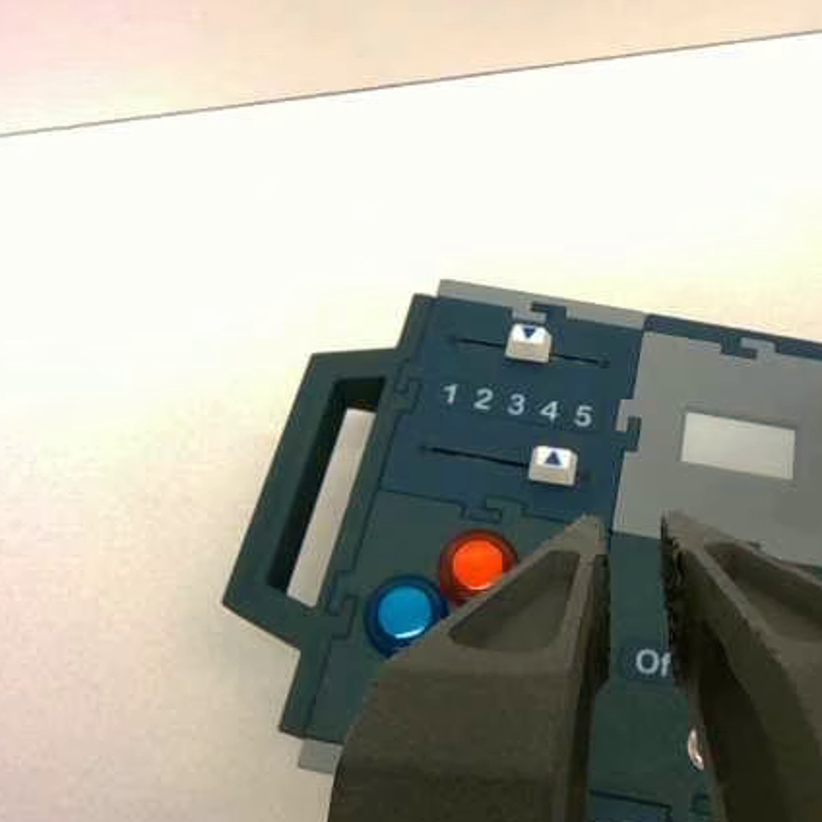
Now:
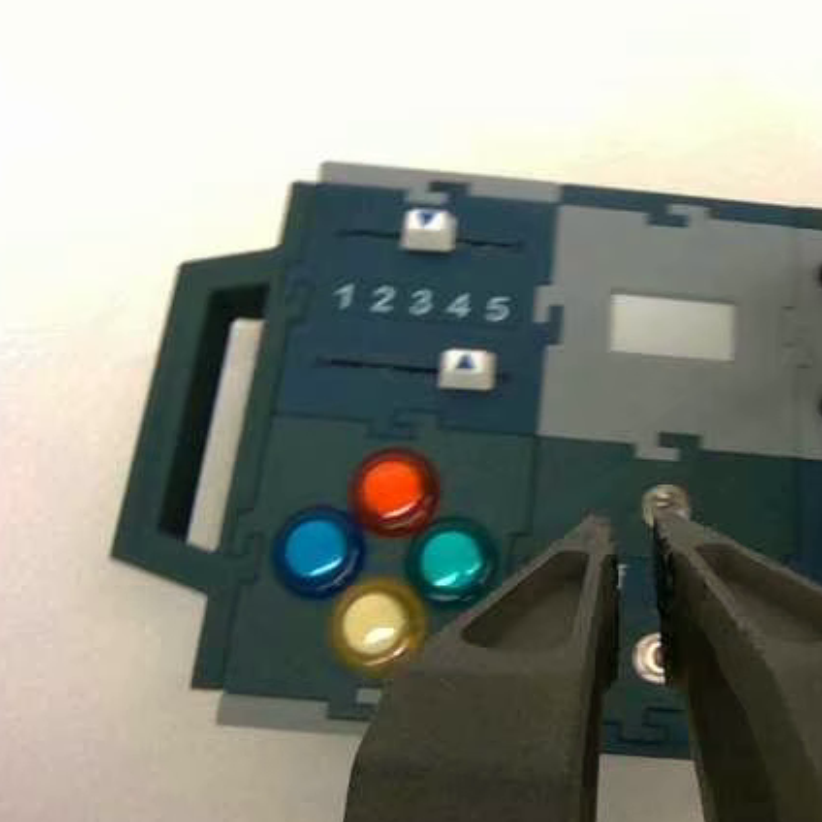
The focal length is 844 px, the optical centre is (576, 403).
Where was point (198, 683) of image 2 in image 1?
[284, 729]
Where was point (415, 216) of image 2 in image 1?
[520, 330]
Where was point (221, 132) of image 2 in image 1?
[347, 250]
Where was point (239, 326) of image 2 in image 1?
[351, 416]
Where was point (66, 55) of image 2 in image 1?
[224, 177]
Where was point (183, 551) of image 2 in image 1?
[285, 605]
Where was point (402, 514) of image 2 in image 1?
[485, 589]
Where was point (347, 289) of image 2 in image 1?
[453, 388]
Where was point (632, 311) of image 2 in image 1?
[703, 428]
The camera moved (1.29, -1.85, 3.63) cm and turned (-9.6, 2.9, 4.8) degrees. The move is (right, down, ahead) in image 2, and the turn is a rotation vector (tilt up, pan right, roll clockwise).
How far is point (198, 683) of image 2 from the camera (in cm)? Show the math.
Same point in image 1: (284, 729)
Lens distortion: small
With the camera's turn undone = (284, 729) rotated by (9.6, -2.9, -4.8) degrees = (273, 603)
Disparity in y = 603 - 683 = -80 px
Pixels from centre = 603 - 403 = 200 px
Depth = (focal length * move down - pixels from centre * move ahead) / disparity = (844 * (-1.85) - 200 * 3.63) / (-80) = (-1561.4 - 726) / (-80) = -2287.4 / (-80) = 28.6 cm
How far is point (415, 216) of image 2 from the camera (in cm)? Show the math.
Same point in image 1: (520, 330)
Lens distortion: small
With the camera's turn undone = (520, 330) rotated by (9.6, -2.9, -4.8) degrees = (462, 190)
Disparity in x = 462 - 415 = 47 px
Pixels from centre = 462 - 576 = -114 px
Depth = (focal length * move right - pixels from centre * move ahead) / disparity = (844 * 1.29 - (-114) * 3.63) / 47 = (1088.76 - (-413.82)) / 47 = 1502.58 / 47 = 32.0 cm
